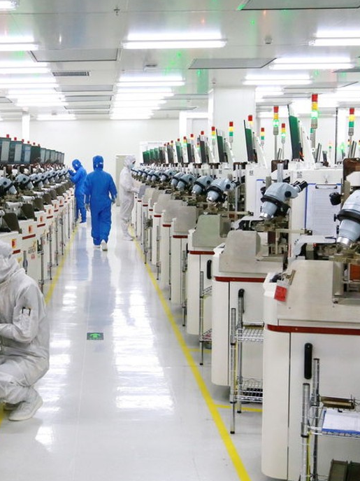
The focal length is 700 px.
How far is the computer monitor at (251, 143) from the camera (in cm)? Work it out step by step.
Endpoints: (249, 128), (253, 162)
True span ≈ 36.6 cm
Span in the image = √((253 - 249)² + (162 - 128)²) = 34 px
Distance = focal length · true span / span in the image = 700 · 36.6 / 34 = 753.5 cm
